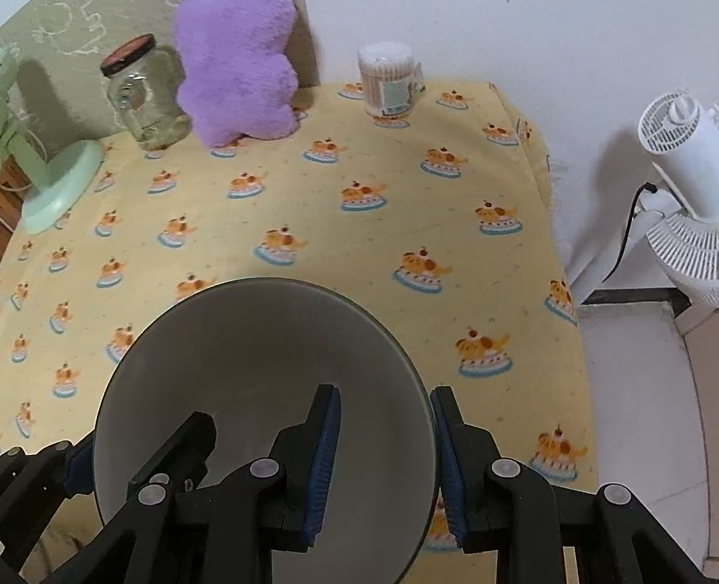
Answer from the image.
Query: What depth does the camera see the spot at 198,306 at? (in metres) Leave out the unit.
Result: 0.138
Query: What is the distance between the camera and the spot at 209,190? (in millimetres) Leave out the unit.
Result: 349
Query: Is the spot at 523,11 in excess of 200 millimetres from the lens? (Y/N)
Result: Y
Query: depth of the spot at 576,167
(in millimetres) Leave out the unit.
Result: 521
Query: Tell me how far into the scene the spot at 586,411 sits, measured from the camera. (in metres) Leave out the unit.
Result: 0.215
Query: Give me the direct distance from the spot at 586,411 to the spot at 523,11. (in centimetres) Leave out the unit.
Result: 42.6
